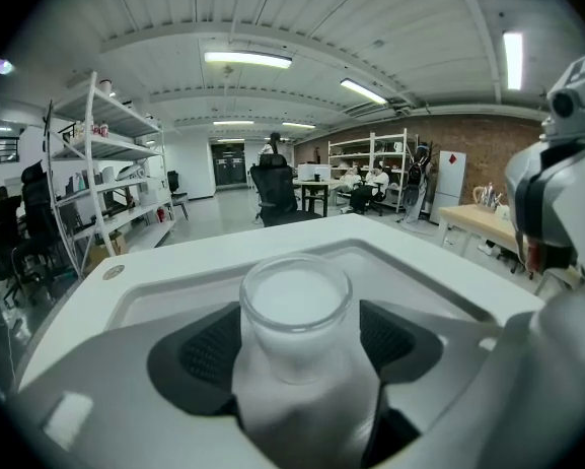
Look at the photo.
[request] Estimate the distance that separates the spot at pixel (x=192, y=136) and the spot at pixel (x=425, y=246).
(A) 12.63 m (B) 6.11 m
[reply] B
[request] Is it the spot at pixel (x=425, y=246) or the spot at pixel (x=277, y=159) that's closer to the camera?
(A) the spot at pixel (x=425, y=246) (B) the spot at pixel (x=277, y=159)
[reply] A
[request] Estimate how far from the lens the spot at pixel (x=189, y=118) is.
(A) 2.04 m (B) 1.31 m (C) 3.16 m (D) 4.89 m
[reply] C
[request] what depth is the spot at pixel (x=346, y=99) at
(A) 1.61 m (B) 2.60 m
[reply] B
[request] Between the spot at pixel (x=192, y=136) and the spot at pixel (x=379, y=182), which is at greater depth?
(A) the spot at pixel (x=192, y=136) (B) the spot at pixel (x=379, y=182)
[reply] A
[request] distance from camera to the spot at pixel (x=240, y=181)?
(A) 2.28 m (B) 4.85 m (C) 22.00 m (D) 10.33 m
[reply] B
